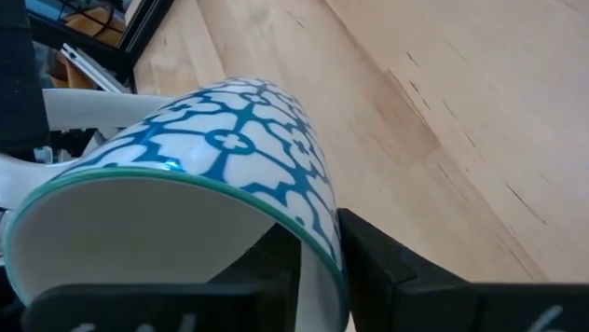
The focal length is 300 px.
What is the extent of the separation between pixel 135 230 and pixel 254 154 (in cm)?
7.1

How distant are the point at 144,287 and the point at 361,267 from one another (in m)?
0.06

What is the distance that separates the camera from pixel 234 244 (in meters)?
0.14

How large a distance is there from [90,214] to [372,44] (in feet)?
0.73

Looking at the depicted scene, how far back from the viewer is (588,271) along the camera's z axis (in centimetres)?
14.3

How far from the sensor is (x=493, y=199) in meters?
0.17

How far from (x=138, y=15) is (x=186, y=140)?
0.59 meters

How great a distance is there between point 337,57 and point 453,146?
0.12 meters

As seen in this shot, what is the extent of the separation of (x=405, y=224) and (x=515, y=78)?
0.11m

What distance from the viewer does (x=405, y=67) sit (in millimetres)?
220

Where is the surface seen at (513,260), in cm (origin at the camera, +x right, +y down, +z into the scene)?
(11.7, 5.1, 16.1)

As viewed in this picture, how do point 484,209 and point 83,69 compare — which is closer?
point 484,209

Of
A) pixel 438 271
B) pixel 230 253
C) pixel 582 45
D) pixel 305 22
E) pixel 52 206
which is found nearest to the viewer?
pixel 438 271

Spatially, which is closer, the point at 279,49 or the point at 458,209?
the point at 458,209

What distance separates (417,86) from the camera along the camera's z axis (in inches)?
8.35

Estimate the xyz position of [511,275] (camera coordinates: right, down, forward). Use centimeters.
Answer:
(11.6, 5.9, 16.0)

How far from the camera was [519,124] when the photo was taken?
17.0 cm

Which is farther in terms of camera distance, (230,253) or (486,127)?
(486,127)

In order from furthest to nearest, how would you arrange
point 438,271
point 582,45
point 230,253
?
point 582,45 > point 230,253 > point 438,271

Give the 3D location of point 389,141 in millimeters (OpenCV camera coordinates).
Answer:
(68, -18, 218)

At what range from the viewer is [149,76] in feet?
1.68

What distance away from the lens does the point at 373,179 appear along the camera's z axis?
0.22m

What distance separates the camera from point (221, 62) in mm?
377
